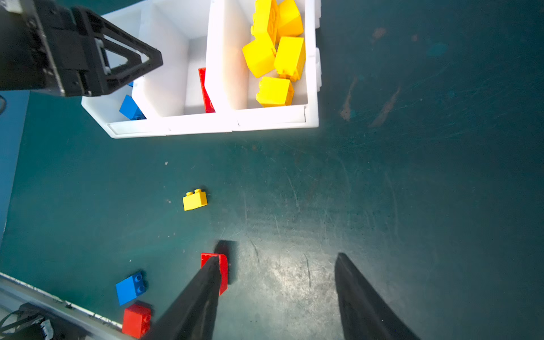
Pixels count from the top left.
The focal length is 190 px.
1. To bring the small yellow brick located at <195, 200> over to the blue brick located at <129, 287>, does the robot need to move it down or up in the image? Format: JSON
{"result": "down"}
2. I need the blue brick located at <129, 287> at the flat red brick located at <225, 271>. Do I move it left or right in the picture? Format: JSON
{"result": "right"}
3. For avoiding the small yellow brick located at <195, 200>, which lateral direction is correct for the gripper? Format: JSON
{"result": "right"}
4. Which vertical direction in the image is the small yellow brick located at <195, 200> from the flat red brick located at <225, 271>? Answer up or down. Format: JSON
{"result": "up"}
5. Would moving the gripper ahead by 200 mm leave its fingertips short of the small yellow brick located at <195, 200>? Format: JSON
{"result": false}
